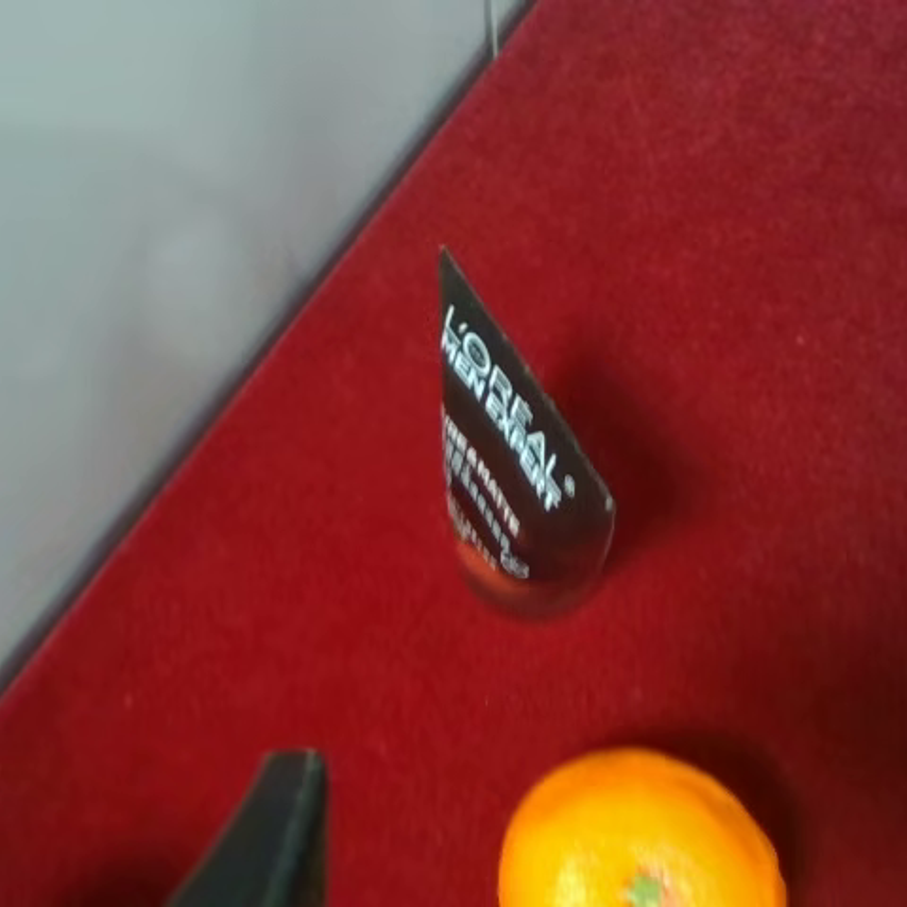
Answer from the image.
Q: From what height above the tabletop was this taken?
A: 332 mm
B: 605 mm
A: A
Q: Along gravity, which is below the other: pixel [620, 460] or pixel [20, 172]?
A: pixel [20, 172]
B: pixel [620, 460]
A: B
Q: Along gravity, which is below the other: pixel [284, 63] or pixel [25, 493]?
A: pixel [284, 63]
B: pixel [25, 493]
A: B
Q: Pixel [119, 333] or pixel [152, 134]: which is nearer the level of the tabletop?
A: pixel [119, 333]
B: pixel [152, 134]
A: A
